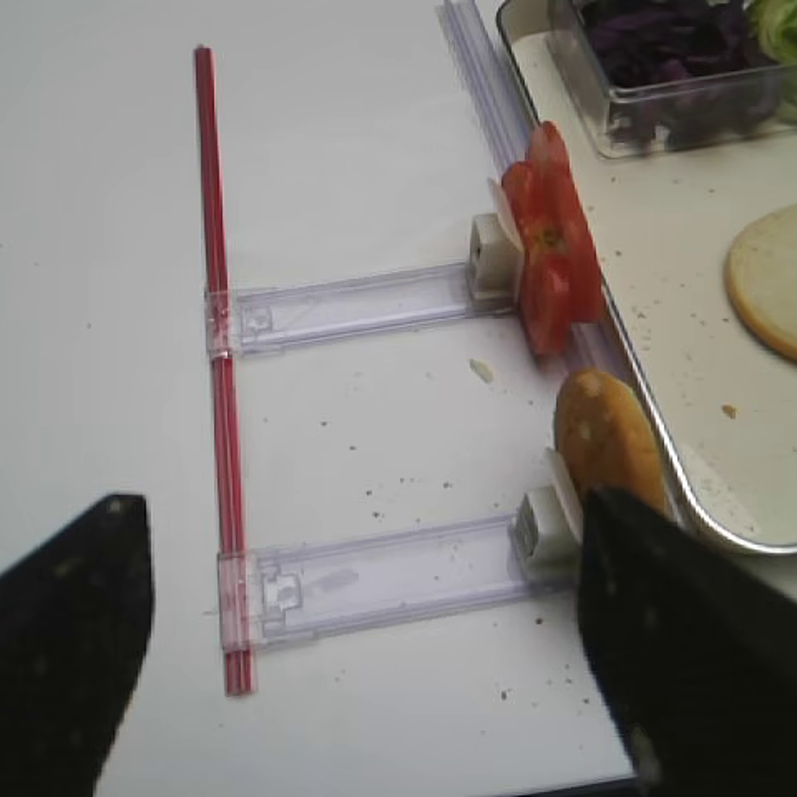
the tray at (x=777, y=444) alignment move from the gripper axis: 0.180 meters to the right and 0.092 meters down
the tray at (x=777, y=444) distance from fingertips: 0.291 meters
